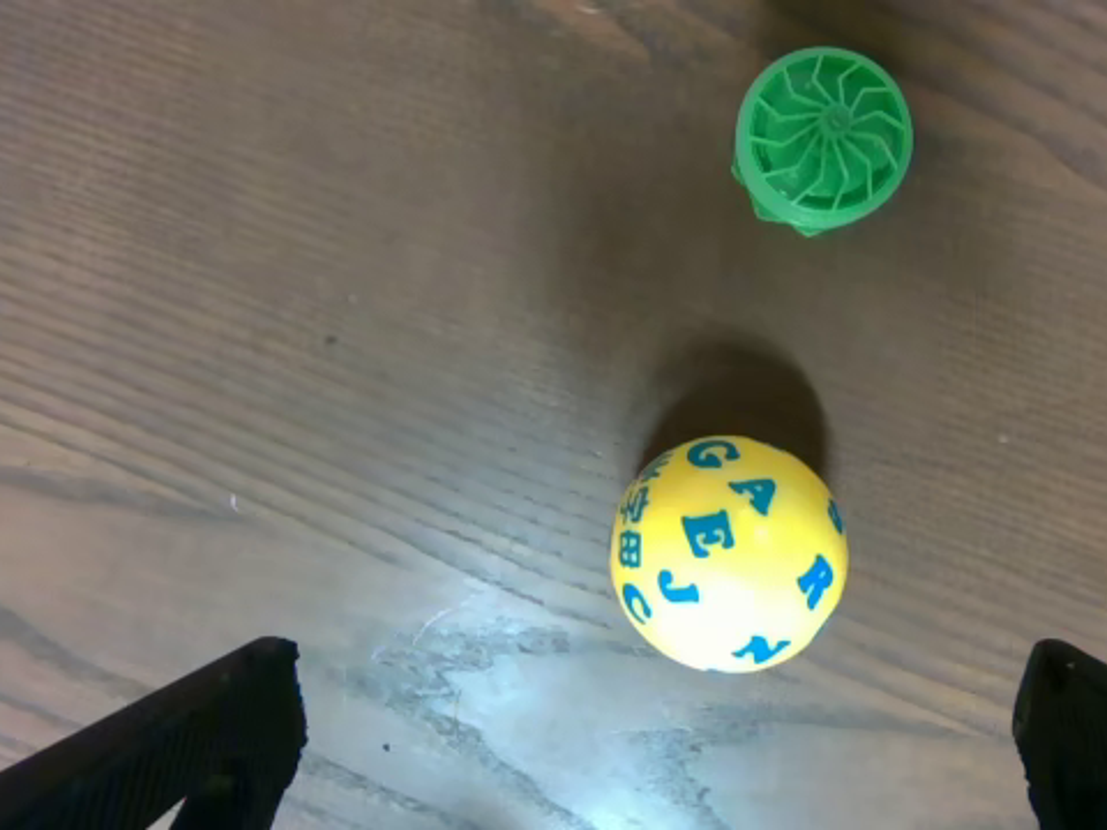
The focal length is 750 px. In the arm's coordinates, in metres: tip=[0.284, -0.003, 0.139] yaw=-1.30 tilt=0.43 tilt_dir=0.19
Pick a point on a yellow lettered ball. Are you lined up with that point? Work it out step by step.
Yellow lettered ball: pixel (729, 554)
Spot straight below the gripper: (630, 536)
Gap right in the image ≈ 0.024 m
Gap up in the image ≈ -0.002 m
Image right, in the arm's axes = (cos(yaw), sin(yaw)) = (cos(-1.30), sin(-1.30)) = (0.267, -0.964)
Image up, in the arm's axes = (-sin(yaw), cos(yaw)) = (0.964, 0.267)
Move = gap right · image right + gap up · image up = 0.024 · (0.267, -0.964) + (-0.002) · (0.964, 0.267) = (0.004, -0.024) m
New position = tip + move = (0.284, -0.003) + (0.004, -0.024) = (0.288, -0.027) m
Distance to move = √(0.004² + (-0.024)²) = 0.024 m
Lined up (within 0.02 m)? 0.024 ≥ 0.02, so no
